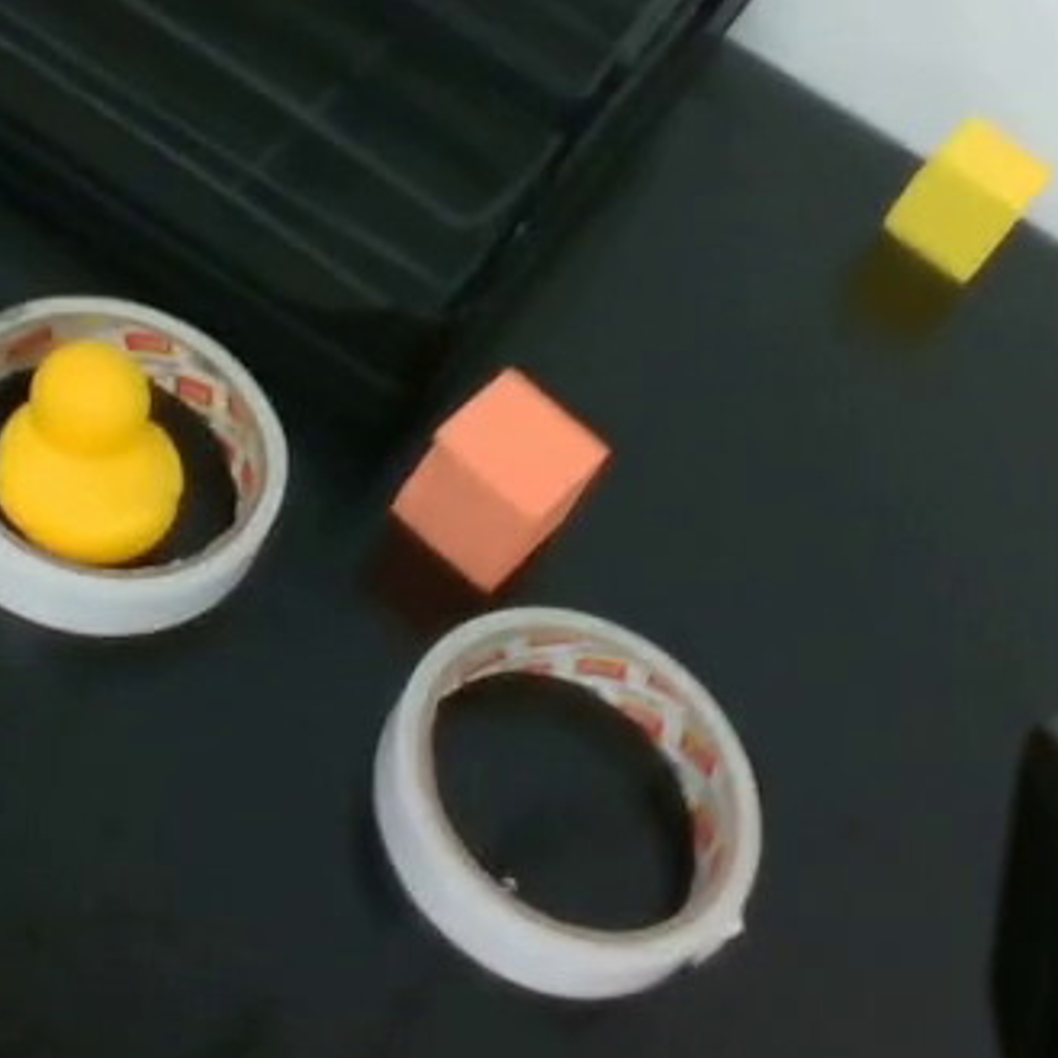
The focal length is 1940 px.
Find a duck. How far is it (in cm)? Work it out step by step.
Position in the image: (88, 477)
Opposite edges: (46, 551), (143, 377)
Span in pixels = sqrt((143 - 46)^2 + (551 - 377)^2) = 199 px
Actual span: about 5.1 cm
Distance = focal length * actual span / span in pixels = 1940 * 5.1 / 199 = 49.7 cm
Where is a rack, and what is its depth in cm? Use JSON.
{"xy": [181, 1], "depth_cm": 65.0}
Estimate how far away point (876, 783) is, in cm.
55.2
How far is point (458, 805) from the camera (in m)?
0.501
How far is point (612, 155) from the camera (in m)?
0.671
